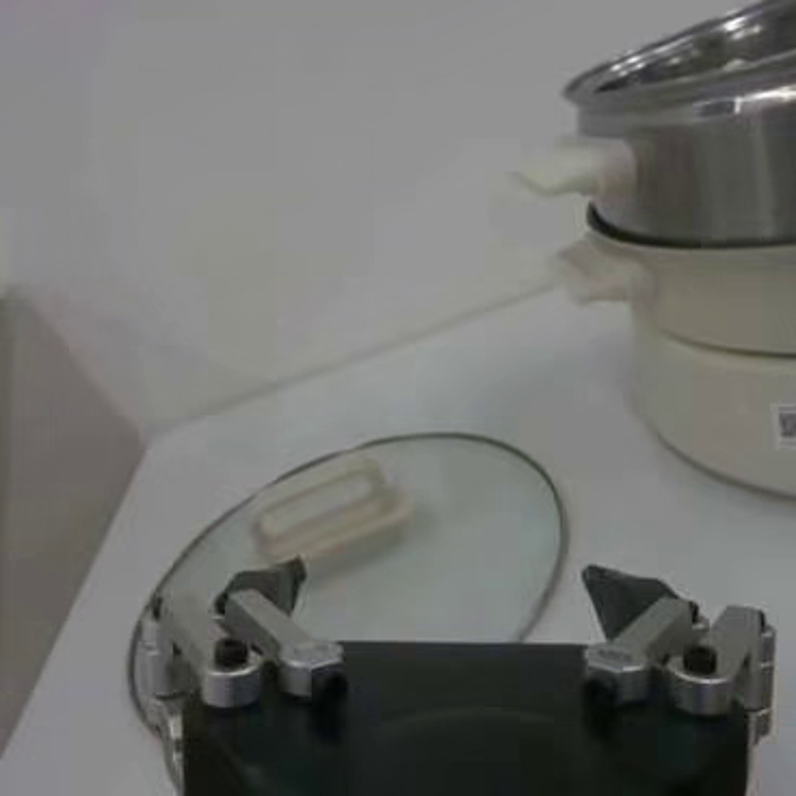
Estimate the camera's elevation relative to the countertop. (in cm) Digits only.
27.2
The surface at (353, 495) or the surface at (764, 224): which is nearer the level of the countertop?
surface at (353, 495)
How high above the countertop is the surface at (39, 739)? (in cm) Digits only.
0.0
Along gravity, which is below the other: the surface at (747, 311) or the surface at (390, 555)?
surface at (390, 555)
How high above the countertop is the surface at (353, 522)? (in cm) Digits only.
3.8
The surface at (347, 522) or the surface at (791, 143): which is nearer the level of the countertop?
surface at (347, 522)
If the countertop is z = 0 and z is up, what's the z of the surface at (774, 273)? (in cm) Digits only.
13.6
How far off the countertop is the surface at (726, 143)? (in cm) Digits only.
19.3
